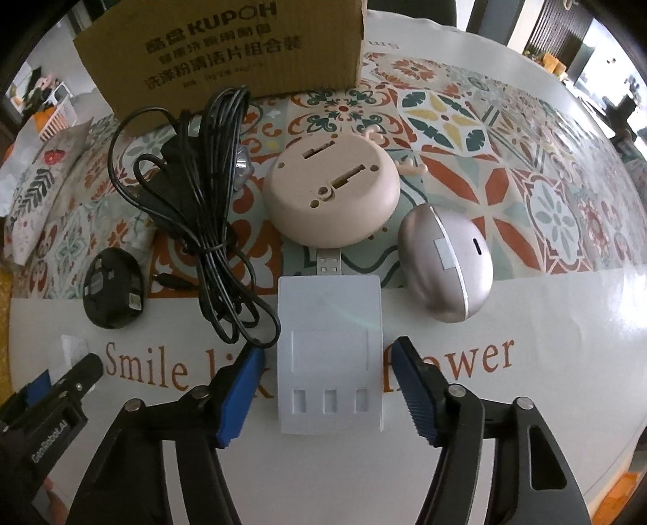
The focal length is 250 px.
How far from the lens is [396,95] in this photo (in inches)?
6.95

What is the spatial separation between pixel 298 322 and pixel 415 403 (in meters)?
0.061

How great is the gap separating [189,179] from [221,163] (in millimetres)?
13

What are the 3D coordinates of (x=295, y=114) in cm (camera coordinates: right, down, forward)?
(-2.5, -13.2, 16.8)

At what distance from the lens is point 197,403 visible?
0.069 meters

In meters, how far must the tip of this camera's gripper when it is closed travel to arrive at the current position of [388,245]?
0.065

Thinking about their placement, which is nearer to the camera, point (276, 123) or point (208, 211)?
point (208, 211)

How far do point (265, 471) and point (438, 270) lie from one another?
13.9 cm

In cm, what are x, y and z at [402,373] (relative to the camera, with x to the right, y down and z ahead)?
(3.4, 4.3, 10.2)

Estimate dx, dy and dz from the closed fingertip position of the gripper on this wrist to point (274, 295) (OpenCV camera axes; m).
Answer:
(-0.029, -0.028, 0.001)

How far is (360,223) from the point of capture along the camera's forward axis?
0.106 metres

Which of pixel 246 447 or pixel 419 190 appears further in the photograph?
pixel 419 190

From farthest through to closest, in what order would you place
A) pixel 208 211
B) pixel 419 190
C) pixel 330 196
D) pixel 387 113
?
pixel 387 113 → pixel 419 190 → pixel 330 196 → pixel 208 211

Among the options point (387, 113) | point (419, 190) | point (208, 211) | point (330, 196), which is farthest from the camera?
point (387, 113)

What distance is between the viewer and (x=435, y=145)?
0.520ft

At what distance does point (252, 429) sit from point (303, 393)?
0.142 ft

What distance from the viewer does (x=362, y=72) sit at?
0.189 metres

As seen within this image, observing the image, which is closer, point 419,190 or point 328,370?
point 328,370

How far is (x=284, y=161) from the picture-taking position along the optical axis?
0.376 feet

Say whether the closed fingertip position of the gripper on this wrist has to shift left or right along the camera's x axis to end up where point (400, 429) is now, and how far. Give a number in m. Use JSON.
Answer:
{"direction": "right", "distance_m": 0.038}

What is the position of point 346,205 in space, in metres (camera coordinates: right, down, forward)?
(0.008, -0.031, 0.104)

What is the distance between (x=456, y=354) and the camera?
0.394 ft

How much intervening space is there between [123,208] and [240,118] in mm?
155

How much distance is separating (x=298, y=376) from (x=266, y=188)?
8.9cm

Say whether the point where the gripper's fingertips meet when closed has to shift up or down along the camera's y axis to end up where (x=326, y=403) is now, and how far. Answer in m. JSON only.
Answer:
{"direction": "down", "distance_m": 0.019}

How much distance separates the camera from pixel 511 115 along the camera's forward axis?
180 mm

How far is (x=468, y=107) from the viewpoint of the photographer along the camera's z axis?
177 mm
